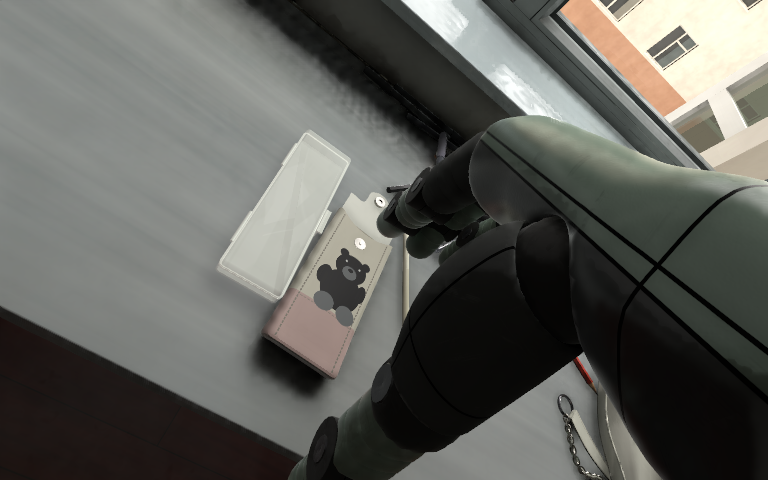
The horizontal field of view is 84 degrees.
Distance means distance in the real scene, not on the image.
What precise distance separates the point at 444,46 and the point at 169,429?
92.9cm

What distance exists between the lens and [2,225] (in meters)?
0.288

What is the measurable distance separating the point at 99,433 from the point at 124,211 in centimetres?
75.6

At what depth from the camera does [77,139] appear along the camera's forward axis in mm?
341

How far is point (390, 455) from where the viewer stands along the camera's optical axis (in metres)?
0.123

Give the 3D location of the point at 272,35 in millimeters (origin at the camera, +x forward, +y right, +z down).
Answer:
(530, -138, -252)

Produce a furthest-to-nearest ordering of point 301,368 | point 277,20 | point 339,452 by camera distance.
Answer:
point 277,20, point 301,368, point 339,452

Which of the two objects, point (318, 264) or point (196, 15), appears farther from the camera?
point (196, 15)

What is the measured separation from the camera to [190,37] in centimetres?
45.4

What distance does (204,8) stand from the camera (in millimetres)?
485

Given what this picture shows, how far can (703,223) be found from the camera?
6.6cm

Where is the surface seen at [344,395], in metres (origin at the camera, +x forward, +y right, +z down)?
(0.370, -0.034, 0.134)

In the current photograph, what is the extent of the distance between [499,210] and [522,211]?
1.8 centimetres

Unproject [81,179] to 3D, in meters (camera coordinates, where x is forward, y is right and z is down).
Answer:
(0.329, -0.232, -0.046)

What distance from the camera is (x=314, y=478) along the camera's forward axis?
0.448ft

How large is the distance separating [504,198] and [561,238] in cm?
3.3

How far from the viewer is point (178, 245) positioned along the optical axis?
1.141 ft

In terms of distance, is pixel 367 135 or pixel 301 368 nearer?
pixel 301 368

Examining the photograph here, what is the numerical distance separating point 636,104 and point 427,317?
0.791 meters

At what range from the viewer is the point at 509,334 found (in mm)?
90

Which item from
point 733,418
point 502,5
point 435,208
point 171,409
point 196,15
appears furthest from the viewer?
point 171,409

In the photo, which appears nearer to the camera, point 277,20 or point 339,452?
point 339,452

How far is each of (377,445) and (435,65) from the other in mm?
561
